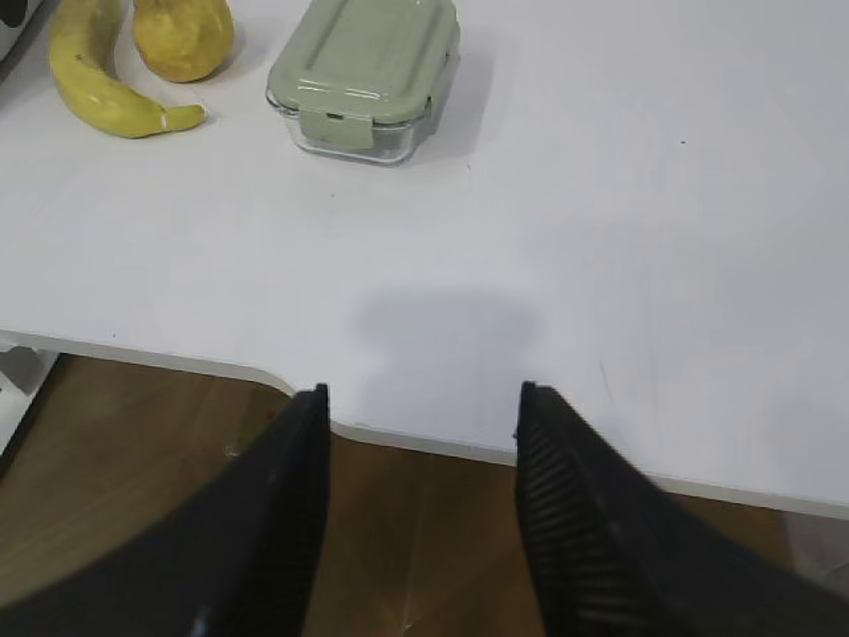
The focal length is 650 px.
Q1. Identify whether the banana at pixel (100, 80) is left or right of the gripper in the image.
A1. left

